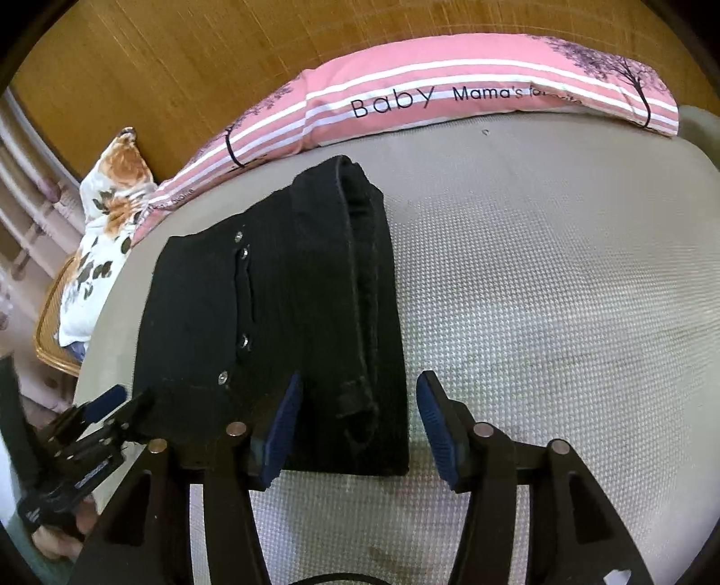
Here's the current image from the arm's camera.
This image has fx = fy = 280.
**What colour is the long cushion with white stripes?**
The long striped cushion is pink.

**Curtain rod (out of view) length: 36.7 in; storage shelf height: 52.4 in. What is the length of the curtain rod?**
36.7 in

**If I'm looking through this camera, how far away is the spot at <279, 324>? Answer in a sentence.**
The camera sees the spot at <279, 324> at a depth of 0.146m.

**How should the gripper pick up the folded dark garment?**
Pinch a raised fold and lift gently.

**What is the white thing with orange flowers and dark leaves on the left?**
A floral pillow.

